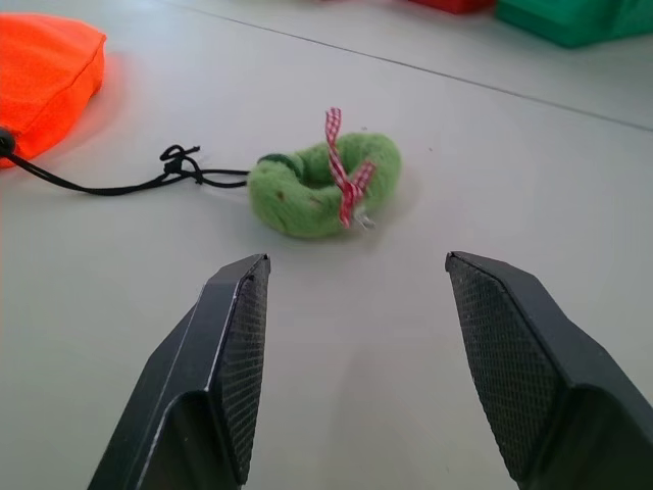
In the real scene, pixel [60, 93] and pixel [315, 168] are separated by 16.4 cm, point to point.
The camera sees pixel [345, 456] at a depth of 9.3 cm.
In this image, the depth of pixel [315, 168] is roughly 20.2 cm.
